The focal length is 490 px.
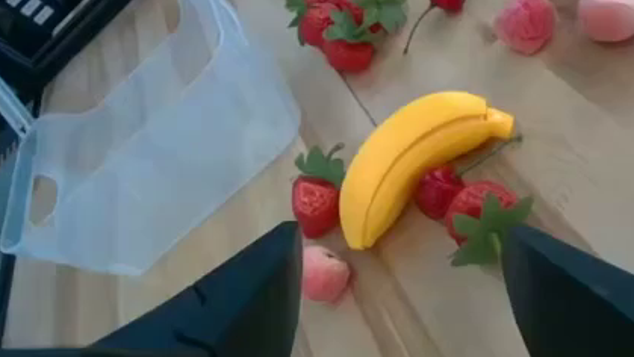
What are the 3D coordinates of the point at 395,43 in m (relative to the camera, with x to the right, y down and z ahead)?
(0.051, -0.086, 0.309)

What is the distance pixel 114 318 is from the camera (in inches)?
14.14

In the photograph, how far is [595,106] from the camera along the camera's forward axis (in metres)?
0.206

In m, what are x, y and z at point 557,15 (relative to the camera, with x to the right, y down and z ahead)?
(0.124, -0.084, 0.240)

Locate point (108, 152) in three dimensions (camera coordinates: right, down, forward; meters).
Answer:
(-0.201, -0.026, 0.501)

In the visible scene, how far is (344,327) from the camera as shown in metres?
0.238

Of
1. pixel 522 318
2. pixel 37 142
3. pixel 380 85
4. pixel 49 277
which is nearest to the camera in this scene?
pixel 522 318

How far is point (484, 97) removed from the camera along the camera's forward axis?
0.246m

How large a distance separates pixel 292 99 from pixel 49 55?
539 mm

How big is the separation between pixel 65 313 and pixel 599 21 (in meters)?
0.412

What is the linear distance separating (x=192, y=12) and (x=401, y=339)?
17.25 inches

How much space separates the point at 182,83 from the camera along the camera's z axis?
1.540 ft

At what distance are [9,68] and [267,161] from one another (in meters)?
0.563

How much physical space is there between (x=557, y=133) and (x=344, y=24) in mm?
152

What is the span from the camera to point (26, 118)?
2.197ft

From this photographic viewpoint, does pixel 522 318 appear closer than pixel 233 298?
No

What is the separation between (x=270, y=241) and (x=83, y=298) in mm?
353

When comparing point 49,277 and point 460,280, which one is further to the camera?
point 49,277

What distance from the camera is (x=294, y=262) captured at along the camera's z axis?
0.091m

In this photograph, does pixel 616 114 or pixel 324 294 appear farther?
pixel 324 294

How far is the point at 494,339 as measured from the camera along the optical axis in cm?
19.1

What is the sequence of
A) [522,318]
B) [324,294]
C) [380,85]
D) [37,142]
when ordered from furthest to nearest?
1. [37,142]
2. [380,85]
3. [324,294]
4. [522,318]

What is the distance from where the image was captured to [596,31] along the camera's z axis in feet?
0.674
